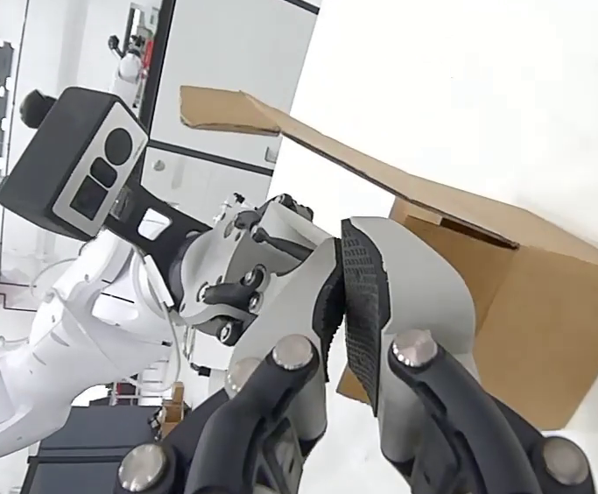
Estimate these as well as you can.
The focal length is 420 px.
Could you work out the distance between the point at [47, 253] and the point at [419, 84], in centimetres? 663.4 centimetres
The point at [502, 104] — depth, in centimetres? 24.5 centimetres
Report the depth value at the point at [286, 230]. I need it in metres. 0.194 metres
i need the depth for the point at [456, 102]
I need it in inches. 11.4 inches
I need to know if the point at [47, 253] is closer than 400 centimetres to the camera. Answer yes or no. no
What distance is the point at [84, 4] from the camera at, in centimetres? 530.1 centimetres
